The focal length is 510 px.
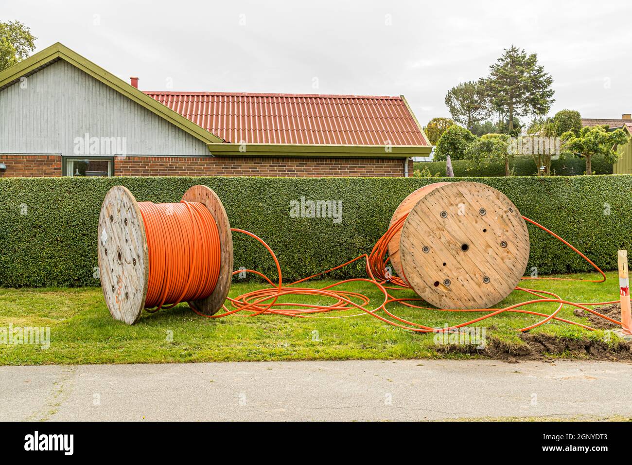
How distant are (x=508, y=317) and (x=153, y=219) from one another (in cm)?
510

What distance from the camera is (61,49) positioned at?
40.2ft

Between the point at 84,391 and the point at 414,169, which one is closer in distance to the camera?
the point at 84,391

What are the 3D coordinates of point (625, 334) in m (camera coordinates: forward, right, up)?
(6.18, 3.74, -1.23)

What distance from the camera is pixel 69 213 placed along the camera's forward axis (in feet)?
33.3

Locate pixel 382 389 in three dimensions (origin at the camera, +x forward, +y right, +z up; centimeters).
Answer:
(454, 59, -139)

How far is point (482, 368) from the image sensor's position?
523 centimetres

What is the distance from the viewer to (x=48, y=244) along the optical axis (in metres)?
10.1

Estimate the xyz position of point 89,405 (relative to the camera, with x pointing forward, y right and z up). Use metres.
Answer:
(4.10, -1.82, -1.38)

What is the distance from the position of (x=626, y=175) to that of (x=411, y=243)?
6929 millimetres

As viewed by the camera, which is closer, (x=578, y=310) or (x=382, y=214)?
(x=578, y=310)

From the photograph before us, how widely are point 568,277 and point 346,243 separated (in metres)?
4.86

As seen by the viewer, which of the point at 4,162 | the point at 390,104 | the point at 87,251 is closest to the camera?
the point at 87,251

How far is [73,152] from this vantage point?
12.6 meters

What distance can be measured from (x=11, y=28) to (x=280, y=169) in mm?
30454

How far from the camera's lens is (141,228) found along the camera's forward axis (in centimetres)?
643

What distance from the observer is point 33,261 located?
33.1 feet

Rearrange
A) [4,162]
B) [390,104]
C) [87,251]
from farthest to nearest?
[390,104] → [4,162] → [87,251]

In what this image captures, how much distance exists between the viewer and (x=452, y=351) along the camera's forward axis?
18.7 feet

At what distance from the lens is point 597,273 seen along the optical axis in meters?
11.6

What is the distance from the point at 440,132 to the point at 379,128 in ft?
125

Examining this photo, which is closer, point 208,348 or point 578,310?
point 208,348
